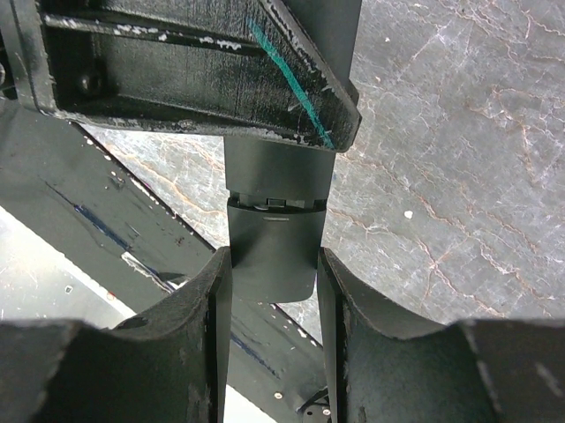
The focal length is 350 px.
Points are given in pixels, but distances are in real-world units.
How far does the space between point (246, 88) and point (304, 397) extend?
37.1cm

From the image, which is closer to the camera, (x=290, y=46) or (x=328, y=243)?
(x=290, y=46)

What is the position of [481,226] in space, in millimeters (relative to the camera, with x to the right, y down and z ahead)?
(168, 12, 287)

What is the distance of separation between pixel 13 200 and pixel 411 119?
0.353 m

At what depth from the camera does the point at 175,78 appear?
9.2 centimetres

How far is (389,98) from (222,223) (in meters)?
0.172

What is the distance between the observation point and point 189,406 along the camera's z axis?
0.071 m

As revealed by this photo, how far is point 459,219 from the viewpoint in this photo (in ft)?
0.940

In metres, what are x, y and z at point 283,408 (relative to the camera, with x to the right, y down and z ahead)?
(0.003, 0.221, 0.384)

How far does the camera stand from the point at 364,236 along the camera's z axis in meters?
0.300

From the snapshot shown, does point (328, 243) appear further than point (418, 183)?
Yes

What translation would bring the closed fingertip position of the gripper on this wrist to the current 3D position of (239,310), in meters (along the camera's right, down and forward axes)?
(-0.039, 0.080, 0.192)

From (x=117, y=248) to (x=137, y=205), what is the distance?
0.165 ft

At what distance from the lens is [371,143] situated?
269 mm

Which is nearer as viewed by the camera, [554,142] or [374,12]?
[374,12]

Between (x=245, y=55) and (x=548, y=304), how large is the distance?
359 millimetres

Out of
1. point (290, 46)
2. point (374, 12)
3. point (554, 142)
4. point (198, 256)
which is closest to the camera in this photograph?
point (290, 46)

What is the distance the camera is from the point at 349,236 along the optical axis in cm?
30.1

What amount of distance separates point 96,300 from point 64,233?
77 millimetres

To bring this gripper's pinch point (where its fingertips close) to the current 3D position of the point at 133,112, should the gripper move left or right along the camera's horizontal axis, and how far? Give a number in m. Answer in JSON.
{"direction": "left", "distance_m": 0.037}

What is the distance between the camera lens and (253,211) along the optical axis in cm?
13.0

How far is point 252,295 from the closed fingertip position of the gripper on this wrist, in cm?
2.1

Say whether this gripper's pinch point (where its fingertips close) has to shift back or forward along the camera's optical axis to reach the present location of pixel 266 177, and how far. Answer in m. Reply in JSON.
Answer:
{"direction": "back", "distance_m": 0.030}

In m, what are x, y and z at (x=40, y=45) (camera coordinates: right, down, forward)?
(-0.054, -0.037, 0.076)

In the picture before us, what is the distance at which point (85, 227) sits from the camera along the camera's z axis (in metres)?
0.318

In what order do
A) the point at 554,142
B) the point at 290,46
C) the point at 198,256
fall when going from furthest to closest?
the point at 198,256, the point at 554,142, the point at 290,46

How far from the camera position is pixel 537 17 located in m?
0.227
